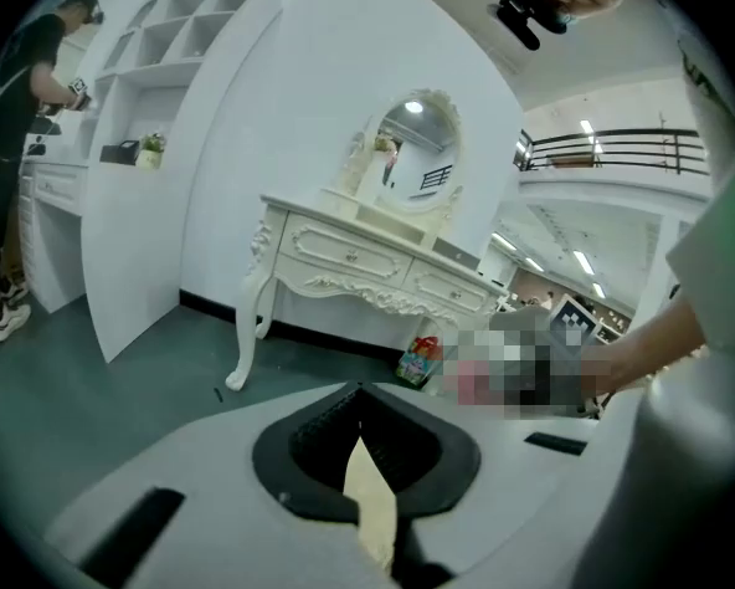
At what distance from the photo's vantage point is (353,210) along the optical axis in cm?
74.4

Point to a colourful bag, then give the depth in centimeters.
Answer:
(422,358), 107.2 centimeters

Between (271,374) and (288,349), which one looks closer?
(271,374)

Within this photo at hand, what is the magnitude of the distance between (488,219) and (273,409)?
136.6cm

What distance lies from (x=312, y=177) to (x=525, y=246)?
23.534ft

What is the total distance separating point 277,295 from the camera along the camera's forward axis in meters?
0.975

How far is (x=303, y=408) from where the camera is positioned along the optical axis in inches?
2.90

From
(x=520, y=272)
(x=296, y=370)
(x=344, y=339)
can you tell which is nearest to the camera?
(x=296, y=370)

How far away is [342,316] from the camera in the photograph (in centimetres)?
111.9

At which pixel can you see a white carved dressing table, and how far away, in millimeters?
(370, 254), 545 millimeters

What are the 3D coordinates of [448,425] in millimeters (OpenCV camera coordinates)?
(32, 51, 62)

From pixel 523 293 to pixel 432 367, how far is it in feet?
23.605

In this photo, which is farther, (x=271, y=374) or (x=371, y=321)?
(x=371, y=321)

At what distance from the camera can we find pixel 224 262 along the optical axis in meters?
0.851

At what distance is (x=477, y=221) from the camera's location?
1.015 metres

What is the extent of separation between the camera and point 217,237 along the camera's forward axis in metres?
0.794

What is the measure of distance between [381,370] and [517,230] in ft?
19.494

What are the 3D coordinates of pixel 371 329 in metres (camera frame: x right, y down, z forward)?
(0.029, 0.229, 1.199)

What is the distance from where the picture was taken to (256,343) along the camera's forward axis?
0.929 m

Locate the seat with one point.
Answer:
(370, 502)
